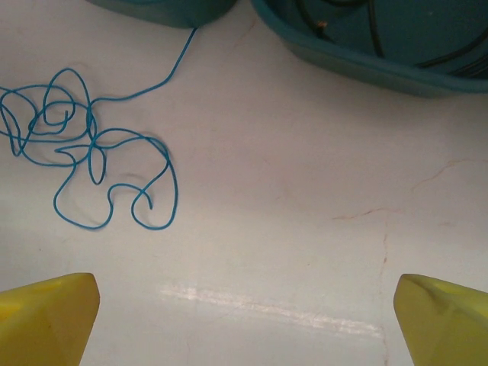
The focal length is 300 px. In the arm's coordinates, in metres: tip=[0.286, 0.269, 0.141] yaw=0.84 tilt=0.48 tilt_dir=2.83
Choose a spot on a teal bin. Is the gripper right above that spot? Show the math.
Teal bin: pixel (171, 13)
Where the gripper would land: (281, 225)
Gap right in the picture: about -0.067 m
Gap up in the picture: about 0.137 m
Picture right, in the arm's axes = (cos(yaw), sin(yaw)) = (cos(0.84), sin(0.84)) = (0.667, 0.745)
Picture up, in the arm's axes = (-sin(yaw), cos(yaw)) = (-0.745, 0.667)
Move = gap right * picture right + gap up * picture up = -0.067 * (0.667, 0.745) + 0.137 * (-0.745, 0.667) = (-0.147, 0.041) m
Target = tip + move = (0.286, 0.269) + (-0.147, 0.041) = (0.139, 0.310) m
Distance to move = sqrt((-0.147)^2 + 0.041^2) = 0.153 m
Lined up (within 0.02 m)? 0.153 >= 0.02, so no
